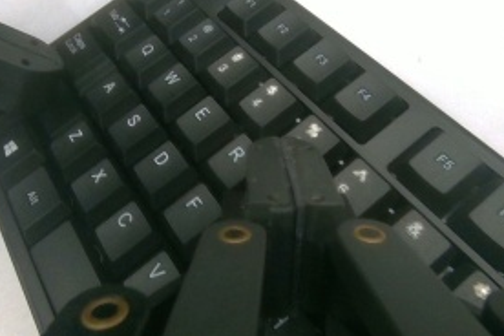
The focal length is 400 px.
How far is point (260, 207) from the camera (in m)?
0.072
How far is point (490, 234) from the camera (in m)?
0.093
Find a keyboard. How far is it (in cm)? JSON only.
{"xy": [209, 68], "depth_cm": 13.3}
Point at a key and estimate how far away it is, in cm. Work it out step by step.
Position in the image: (41, 210)
Edges: (16, 217), (57, 193)
Size in the image = sqrt((57 - 16)^2 + (217 - 193)^2) = 48 px
True size: about 1.5 cm
Distance = focal length * true size / size in the image = 400 * 1.5 / 48 = 12.5 cm
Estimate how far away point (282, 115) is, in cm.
12.0
